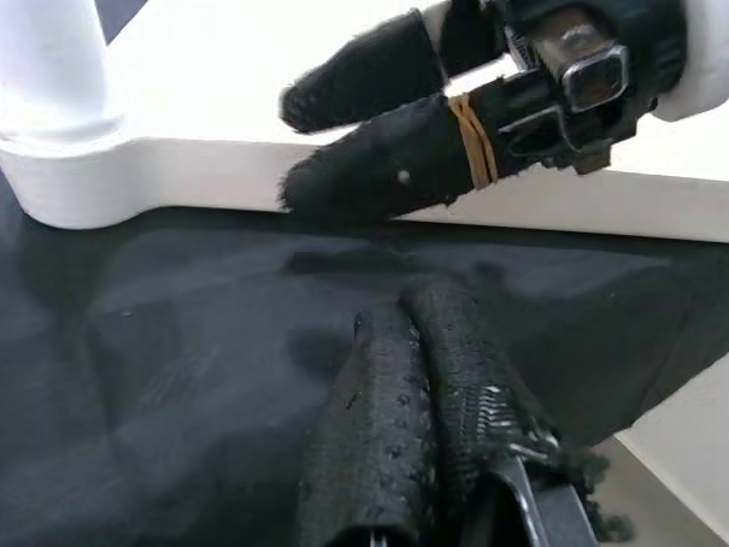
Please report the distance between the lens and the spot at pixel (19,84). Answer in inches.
In this image, the depth of the spot at pixel (19,84) is roughly 5.8 in.

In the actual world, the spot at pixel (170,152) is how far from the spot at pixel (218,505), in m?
The estimated distance from the spot at pixel (218,505) to the spot at pixel (170,152) is 0.115 m.

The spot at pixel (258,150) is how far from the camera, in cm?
The estimated depth of the spot at pixel (258,150) from the camera is 17.0 cm.

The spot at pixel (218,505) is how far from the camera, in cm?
The depth of the spot at pixel (218,505) is 12.6 cm.

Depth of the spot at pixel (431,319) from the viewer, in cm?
The distance from the camera to the spot at pixel (431,319) is 7.6 cm.

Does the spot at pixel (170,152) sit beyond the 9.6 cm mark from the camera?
Yes

